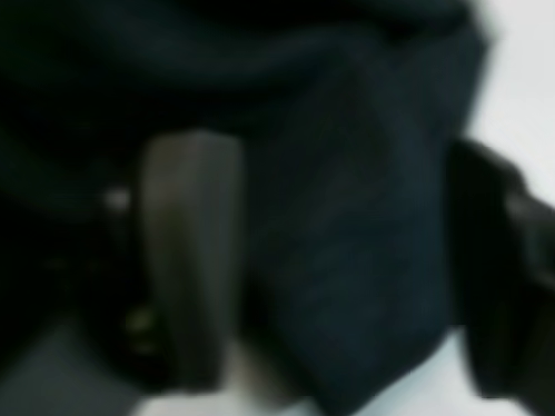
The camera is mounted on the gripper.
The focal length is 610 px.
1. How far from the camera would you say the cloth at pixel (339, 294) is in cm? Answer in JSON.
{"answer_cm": 14.9}
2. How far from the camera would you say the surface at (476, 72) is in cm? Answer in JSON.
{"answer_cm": 18.0}
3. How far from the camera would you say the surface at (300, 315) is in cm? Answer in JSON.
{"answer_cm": 15.1}
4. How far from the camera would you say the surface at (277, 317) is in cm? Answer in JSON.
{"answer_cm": 15.3}
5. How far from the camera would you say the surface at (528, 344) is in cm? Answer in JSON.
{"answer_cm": 8.1}
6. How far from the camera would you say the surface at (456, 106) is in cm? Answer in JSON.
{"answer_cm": 16.5}
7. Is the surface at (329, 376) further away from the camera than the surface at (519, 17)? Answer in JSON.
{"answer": false}
